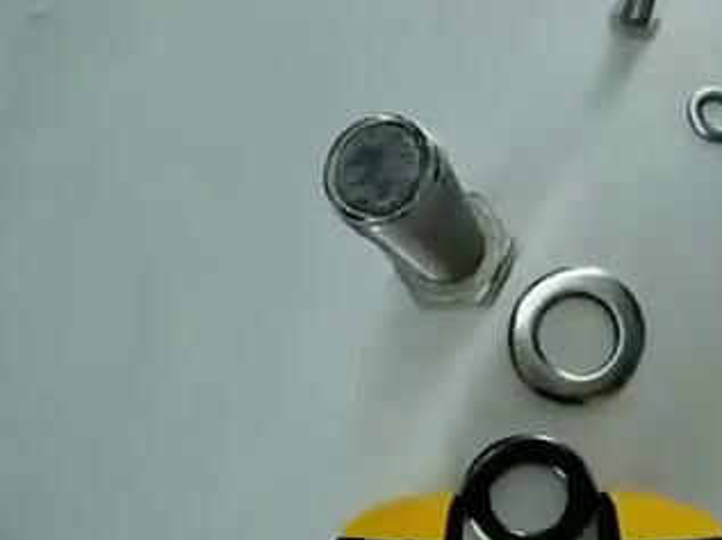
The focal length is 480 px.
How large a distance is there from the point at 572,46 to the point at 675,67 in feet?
0.114

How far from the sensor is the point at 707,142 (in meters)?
0.113

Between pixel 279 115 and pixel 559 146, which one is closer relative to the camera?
pixel 559 146

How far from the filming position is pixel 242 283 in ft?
0.525

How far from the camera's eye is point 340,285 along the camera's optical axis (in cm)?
14.6

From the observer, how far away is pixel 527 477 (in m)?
0.118

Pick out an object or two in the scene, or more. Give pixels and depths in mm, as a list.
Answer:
- dark washer [529, 497]: 116 mm
- white desk [176, 297]: 171 mm
- silver washer [579, 331]: 119 mm
- thick threaded stud [415, 210]: 78 mm

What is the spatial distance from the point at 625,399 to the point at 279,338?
0.344 feet

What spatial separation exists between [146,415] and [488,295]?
0.137 meters

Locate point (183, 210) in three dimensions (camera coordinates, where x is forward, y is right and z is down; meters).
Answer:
(0.177, -0.070, -0.022)

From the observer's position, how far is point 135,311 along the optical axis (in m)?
0.179

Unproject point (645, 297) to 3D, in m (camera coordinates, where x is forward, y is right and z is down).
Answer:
(0.114, 0.076, 0.007)

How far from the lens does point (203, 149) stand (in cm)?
17.9

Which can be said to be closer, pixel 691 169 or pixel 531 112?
pixel 691 169

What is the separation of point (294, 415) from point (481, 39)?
13.5cm

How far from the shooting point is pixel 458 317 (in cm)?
13.2

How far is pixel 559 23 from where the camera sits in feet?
0.449

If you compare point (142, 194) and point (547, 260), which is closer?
point (547, 260)
